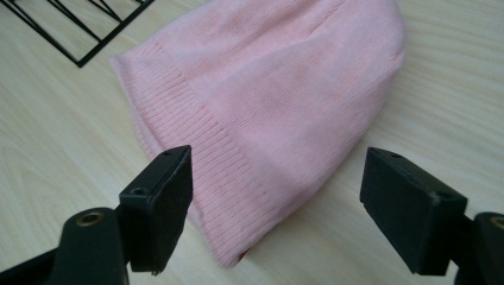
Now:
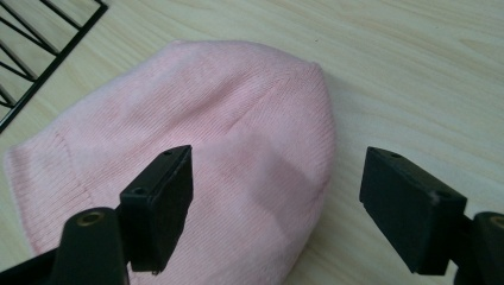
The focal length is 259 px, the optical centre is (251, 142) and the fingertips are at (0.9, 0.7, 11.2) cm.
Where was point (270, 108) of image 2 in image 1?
[348, 12]
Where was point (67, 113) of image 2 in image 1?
[168, 26]
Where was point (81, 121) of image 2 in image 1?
[181, 31]
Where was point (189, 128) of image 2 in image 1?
[275, 36]
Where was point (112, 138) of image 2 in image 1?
[207, 43]
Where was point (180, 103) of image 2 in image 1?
[274, 9]
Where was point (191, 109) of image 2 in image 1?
[282, 15]
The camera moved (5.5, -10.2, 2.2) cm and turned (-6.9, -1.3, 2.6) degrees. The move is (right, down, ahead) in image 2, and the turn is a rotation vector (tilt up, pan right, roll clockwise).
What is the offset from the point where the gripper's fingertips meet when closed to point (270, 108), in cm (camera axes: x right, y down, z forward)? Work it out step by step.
Match in image 1: (348, 12)
Lens distortion: small
Without the rotation = (348, 12) rotated by (6.9, 1.3, -2.6) degrees = (355, -36)
Disparity in y = -36 - 108 = -144 px
Pixels from centre = -36 - 142 = -178 px
Depth = (focal length · move down - pixels from centre · move ahead) / disparity = (259 · (-10.2) - (-178) · 2.2) / (-144) = (-2641.8 - (-391.6)) / (-144) = -2250.2 / (-144) = 15.6 cm
Right of the camera = (x - centre x) · depth / focal length = (270 - 251) · 15.6 / 259 = 1.1 cm
Down from the camera = (y - centre y) · depth / focal length = (108 - 142) · 15.6 / 259 = -2.0 cm
From the fingertips = (right, down, depth) - fingertips = (1.1, -2.0, 15.6) - (0.9, 0.7, 11.2) = (0.2, -2.7, 4.4) cm
Would closing now pinch that exact spot? no
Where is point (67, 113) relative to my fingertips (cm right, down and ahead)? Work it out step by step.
Match in image 1: (168, 26)
Lens distortion: small
Without the rotation = (168, 26) rotated by (6.9, 1.3, -2.6) degrees = (163, -9)
Disparity in y = -9 - 113 = -122 px
Pixels from centre = -9 - 142 = -151 px
Depth = (focal length · move down - pixels from centre · move ahead) / disparity = (259 · (-10.2) - (-151) · 2.2) / (-122) = (-2641.8 - (-332.2)) / (-122) = -2309.6 / (-122) = 18.9 cm
Right of the camera ≈ -13.6 cm
Down from the camera ≈ -2.1 cm
From the fingertips = (right, down, depth) - fingertips = (-13.6, -2.1, 18.9) - (0.9, 0.7, 11.2) = (-14.5, -2.8, 7.7) cm
Would closing now pinch that exact spot? no
